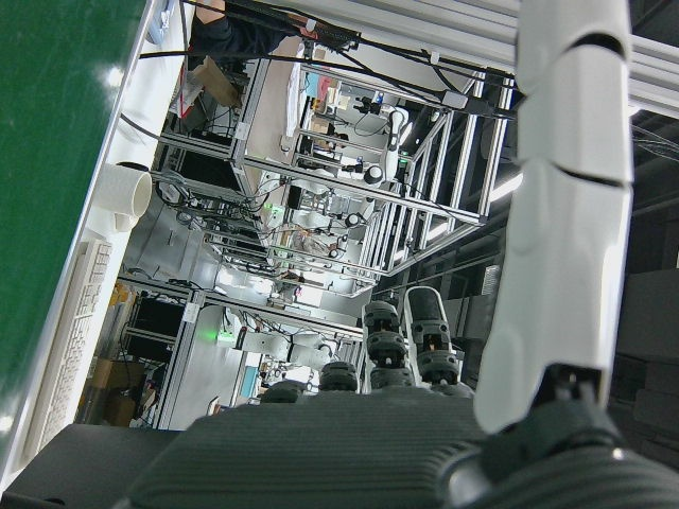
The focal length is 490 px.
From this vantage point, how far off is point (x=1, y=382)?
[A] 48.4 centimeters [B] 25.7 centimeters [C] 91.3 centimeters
B
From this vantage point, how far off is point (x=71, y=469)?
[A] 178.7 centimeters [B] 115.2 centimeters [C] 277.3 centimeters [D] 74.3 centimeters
D
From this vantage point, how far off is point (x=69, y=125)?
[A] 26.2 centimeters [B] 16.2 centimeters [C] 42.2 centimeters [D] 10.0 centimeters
A
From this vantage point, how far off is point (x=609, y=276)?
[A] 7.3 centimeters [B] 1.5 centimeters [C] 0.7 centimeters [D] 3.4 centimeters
A
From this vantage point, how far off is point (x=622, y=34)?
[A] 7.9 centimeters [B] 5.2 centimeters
A
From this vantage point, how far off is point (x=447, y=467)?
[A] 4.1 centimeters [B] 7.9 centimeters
B
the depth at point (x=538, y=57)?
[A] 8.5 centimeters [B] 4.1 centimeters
A
